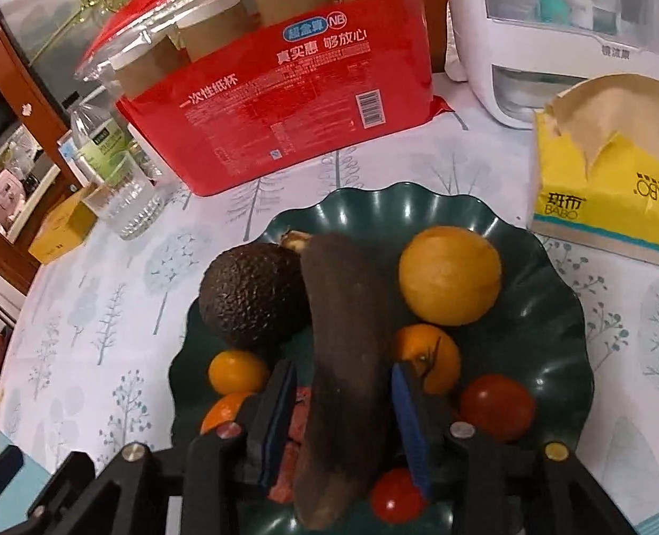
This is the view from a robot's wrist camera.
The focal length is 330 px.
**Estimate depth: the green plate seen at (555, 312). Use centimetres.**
around 13.8 cm

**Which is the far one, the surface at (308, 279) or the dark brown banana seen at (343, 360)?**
the surface at (308, 279)

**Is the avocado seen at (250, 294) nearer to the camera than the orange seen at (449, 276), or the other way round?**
the orange

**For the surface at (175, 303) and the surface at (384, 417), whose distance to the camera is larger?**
the surface at (175, 303)

